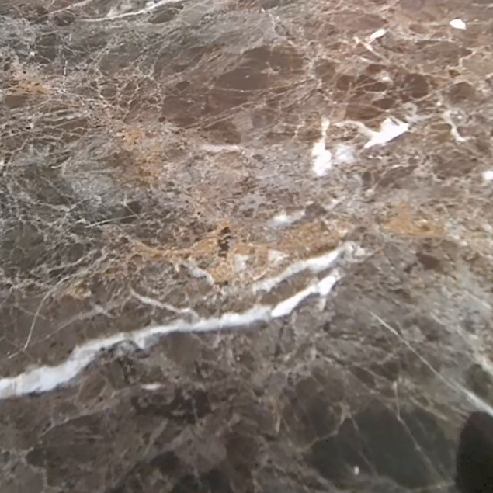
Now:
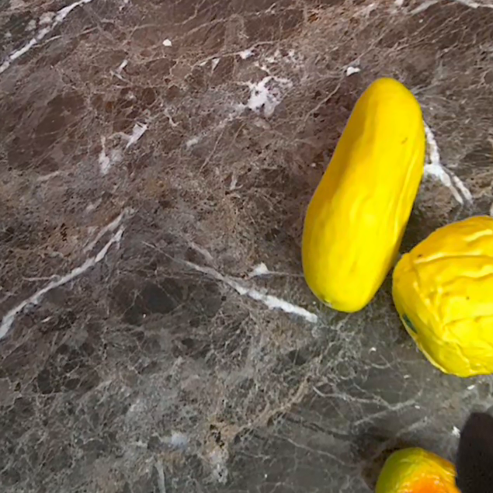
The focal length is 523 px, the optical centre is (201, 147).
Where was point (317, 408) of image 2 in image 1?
out of view
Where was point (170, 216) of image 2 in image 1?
[438, 288]
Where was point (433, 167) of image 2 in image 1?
out of view
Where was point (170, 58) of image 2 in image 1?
[461, 45]
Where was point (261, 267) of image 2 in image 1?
out of view
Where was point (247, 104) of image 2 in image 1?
out of view
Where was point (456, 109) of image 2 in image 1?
out of view
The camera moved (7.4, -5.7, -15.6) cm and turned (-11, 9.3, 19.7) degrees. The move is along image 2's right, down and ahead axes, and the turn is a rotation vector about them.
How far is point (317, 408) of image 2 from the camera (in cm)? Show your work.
In image 1: out of view, so can't triangulate
Depth ≈ 28.4 cm
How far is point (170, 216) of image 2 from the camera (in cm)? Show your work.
In image 1: (438, 288)
Lens distortion: small, but non-square pixels can throw off triangulation
Depth ≈ 34.2 cm
